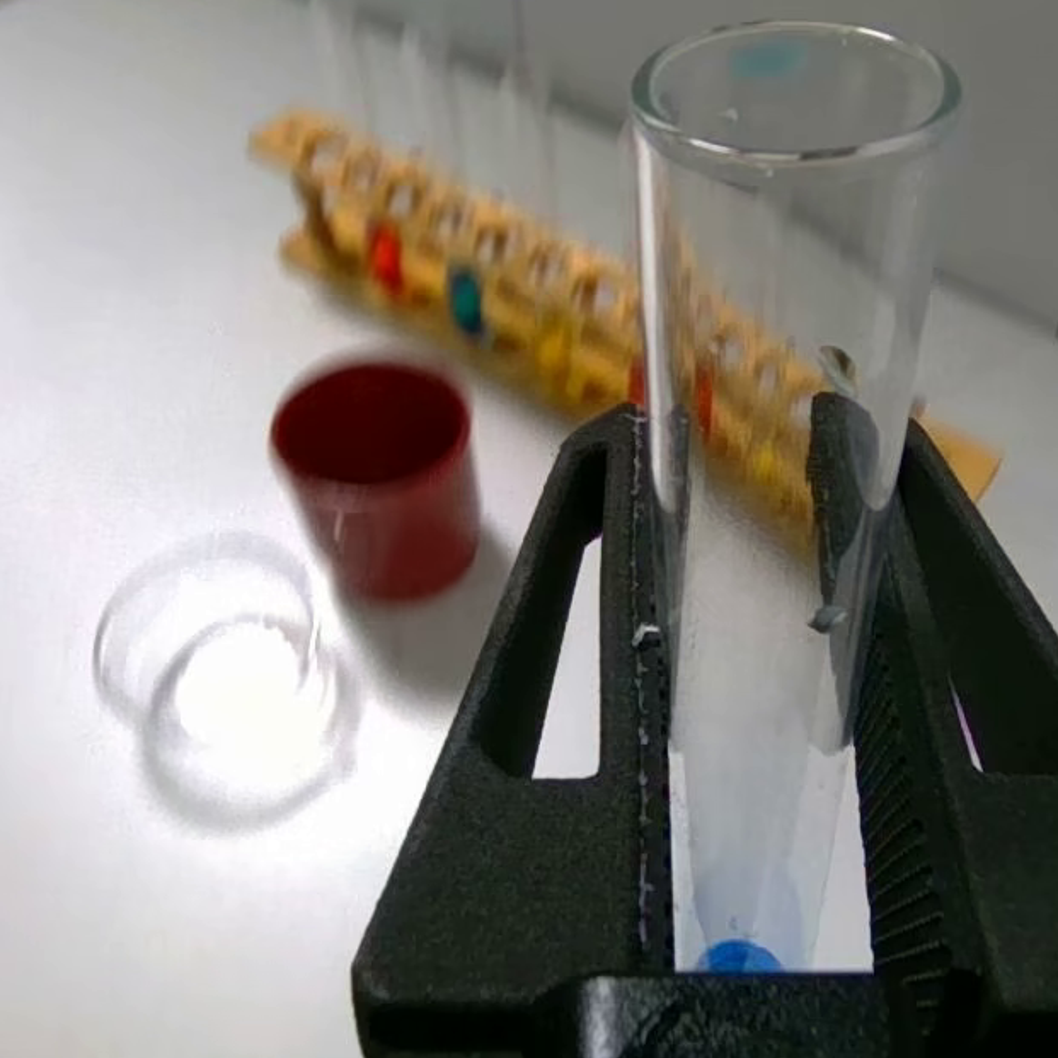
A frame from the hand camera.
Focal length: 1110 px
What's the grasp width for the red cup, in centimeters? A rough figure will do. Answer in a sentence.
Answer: A grasp on the red cup requires a jaw opening of about 7 centimeters.
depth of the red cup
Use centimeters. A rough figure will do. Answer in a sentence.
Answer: The estimated depth of the red cup from the camera is 49 centimeters.
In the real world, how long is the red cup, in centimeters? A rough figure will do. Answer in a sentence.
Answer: The estimate for the length of the red cup is 10 centimeters.
